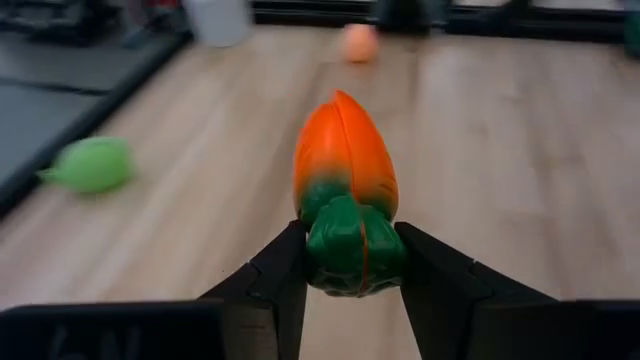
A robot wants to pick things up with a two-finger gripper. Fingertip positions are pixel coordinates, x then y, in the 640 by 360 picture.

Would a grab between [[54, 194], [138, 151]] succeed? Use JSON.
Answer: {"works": true}

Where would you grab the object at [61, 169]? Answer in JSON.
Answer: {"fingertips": [[56, 193], [136, 153]]}

